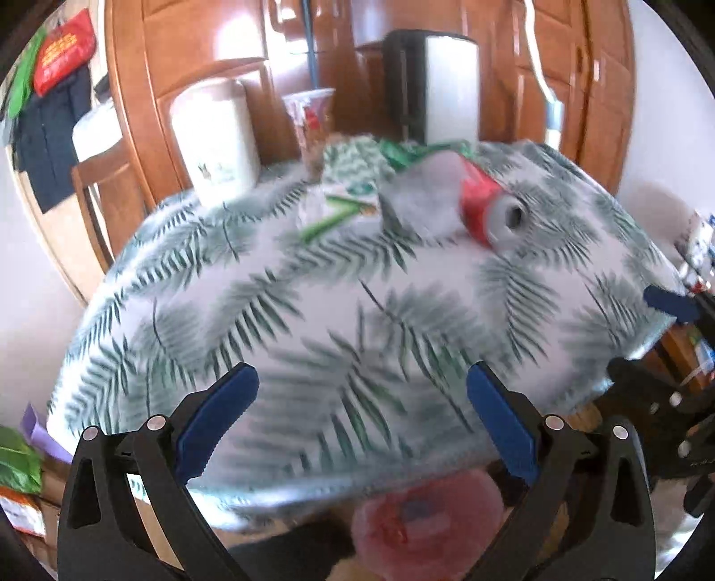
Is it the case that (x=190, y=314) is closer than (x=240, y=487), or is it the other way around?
(x=240, y=487)

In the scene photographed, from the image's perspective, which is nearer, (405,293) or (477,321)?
(477,321)

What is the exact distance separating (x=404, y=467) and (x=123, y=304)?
1.021 feet

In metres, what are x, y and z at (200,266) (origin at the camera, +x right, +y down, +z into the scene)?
(-0.160, -0.026, 0.254)

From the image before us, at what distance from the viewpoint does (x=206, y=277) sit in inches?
9.39

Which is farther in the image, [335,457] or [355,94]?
[355,94]

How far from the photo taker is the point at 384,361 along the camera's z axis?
0.163 metres

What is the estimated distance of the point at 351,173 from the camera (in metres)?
0.284

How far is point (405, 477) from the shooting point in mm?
122

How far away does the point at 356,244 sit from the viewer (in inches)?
9.84

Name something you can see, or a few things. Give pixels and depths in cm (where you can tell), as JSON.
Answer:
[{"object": "red can", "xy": [486, 209], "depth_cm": 20.7}, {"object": "table", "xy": [312, 313], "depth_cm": 19.5}, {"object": "white bin", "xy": [214, 143], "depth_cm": 30.2}, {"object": "cup", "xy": [312, 116], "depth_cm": 36.0}, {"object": "pink trash bag", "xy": [425, 527]}]

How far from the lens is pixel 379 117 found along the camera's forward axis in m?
0.459

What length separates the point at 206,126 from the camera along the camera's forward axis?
0.923 ft

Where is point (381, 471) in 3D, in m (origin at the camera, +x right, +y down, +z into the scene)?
(0.014, 0.094, 0.121)

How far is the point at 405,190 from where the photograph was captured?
0.216 m

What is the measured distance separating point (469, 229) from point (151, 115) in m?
0.594

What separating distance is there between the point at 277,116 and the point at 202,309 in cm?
39.8

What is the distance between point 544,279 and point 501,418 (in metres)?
0.174
